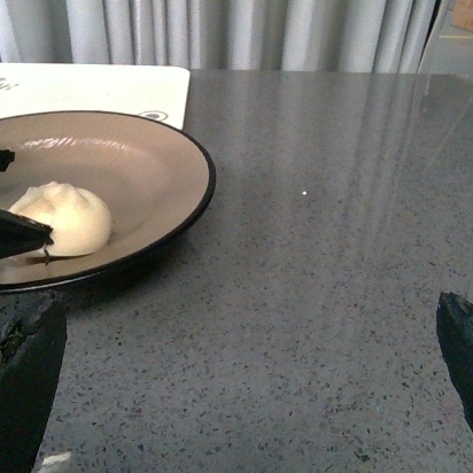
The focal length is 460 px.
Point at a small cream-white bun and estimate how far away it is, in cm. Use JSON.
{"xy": [80, 219], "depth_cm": 22.9}
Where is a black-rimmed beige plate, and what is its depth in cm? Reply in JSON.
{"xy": [152, 173], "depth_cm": 33.8}
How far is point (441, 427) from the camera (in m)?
0.20
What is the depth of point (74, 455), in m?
0.18
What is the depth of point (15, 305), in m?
0.26
